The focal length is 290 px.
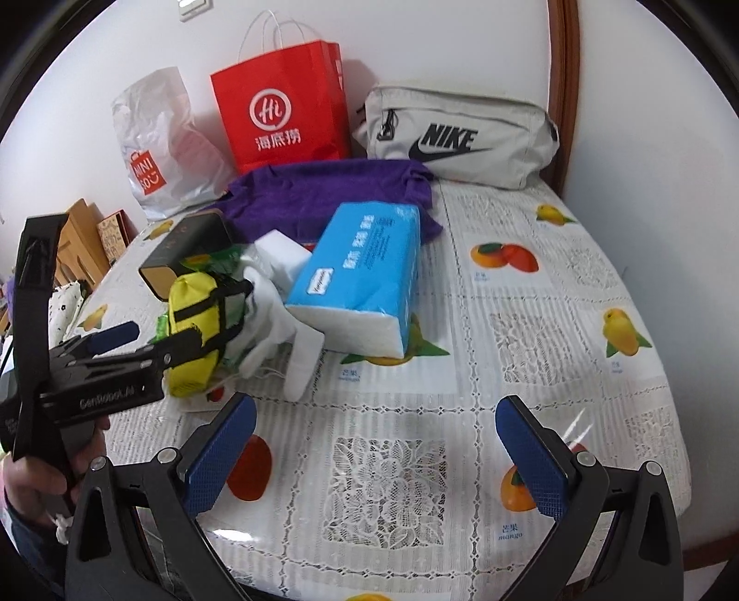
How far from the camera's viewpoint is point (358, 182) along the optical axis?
451 mm

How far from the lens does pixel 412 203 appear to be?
325 mm

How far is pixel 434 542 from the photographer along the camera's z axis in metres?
0.136

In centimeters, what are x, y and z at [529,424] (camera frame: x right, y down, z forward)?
(5.2, 3.7, 8.1)

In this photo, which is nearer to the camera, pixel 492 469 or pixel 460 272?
pixel 492 469

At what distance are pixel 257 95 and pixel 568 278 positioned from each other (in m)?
0.576

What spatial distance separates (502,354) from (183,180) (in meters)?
0.611

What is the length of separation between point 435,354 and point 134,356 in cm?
21.6

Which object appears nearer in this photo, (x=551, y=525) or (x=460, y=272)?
(x=551, y=525)

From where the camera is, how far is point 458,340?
0.776 ft

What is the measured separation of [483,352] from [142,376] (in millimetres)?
245

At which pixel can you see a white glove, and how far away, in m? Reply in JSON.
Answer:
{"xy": [296, 342], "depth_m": 0.204}

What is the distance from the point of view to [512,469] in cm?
16.0

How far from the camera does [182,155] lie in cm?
39.1

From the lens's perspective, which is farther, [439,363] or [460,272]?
[460,272]

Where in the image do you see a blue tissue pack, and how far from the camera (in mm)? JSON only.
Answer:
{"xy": [364, 272], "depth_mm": 215}

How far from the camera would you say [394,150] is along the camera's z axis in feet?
1.438

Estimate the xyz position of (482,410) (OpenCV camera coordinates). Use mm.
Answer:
(79, 71, 192)

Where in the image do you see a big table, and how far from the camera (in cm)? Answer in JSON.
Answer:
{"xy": [531, 286], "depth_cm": 27.1}

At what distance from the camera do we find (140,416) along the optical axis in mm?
200
